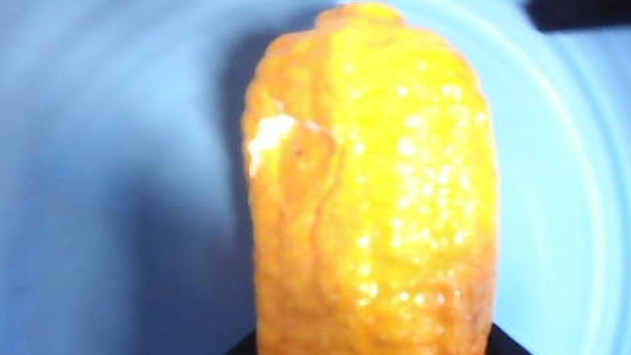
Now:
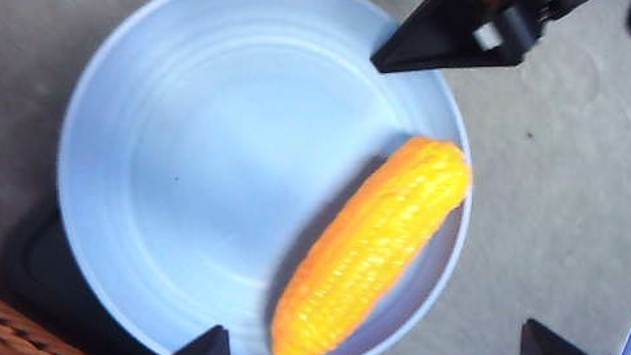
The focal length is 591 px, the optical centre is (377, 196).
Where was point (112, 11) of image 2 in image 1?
out of view
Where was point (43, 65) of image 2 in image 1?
out of view
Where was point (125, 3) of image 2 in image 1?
out of view
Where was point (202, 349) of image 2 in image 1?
on the gripper
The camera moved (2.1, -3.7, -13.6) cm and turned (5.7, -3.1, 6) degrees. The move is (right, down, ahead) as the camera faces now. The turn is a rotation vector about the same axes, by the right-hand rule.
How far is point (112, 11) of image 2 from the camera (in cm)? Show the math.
Match in image 1: out of view, so can't triangulate
Depth by eye ≈ 40.4 cm
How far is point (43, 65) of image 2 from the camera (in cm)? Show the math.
Match in image 1: out of view, so can't triangulate
Depth by eye ≈ 38.5 cm
